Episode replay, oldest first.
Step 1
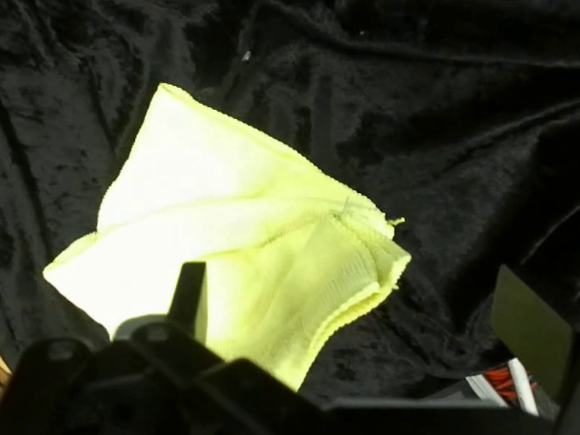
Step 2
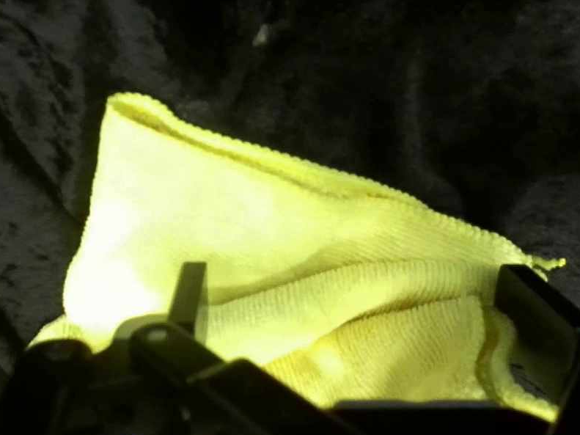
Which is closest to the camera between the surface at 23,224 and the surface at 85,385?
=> The surface at 85,385
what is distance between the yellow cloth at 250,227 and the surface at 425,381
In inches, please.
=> 2.8 inches
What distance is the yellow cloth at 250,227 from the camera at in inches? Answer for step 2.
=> 6.5 inches
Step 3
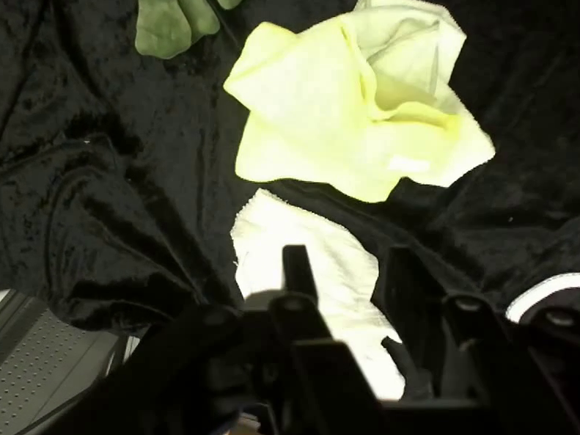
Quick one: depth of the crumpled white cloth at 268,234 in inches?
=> 20.8 inches
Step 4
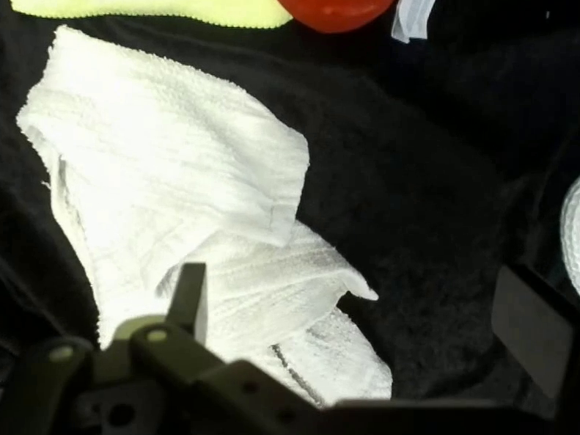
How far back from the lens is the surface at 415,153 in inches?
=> 11.4 inches
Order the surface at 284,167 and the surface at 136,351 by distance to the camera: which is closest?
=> The surface at 136,351
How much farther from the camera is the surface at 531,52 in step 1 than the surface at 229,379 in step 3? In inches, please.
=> 5.9 inches
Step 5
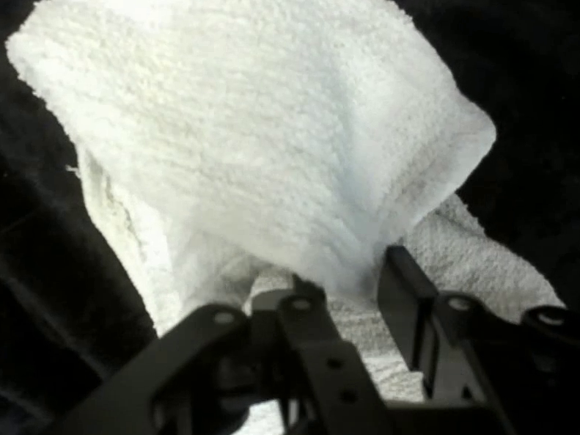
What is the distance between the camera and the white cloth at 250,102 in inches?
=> 5.9 inches
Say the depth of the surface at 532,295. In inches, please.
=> 6.6 inches
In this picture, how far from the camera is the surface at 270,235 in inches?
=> 5.9 inches
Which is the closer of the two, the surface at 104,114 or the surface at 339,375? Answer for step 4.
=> The surface at 104,114
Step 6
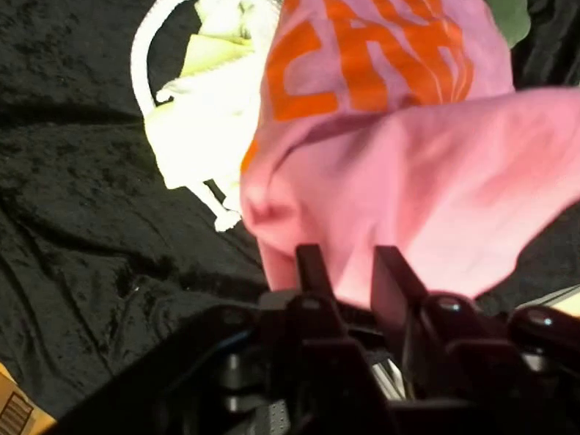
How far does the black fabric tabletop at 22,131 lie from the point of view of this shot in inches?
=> 19.8 inches
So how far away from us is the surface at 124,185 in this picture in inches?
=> 20.9 inches
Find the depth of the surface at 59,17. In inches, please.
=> 17.7 inches
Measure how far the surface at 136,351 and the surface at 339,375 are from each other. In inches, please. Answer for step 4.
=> 8.5 inches
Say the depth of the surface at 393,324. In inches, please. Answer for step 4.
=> 12.5 inches
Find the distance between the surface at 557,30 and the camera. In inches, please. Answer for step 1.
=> 10.7 inches
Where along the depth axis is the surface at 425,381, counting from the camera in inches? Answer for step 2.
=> 6.5 inches
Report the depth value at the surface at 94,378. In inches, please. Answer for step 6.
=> 26.6 inches
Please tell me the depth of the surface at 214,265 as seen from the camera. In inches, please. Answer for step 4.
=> 10.9 inches
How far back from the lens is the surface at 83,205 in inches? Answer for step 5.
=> 7.9 inches
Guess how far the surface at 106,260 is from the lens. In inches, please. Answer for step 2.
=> 6.9 inches
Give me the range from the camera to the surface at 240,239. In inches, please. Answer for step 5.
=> 6.0 inches
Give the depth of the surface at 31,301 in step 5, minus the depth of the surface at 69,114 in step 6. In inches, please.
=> -11.5 inches
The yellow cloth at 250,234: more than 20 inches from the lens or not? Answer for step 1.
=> No
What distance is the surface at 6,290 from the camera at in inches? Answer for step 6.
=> 23.8 inches
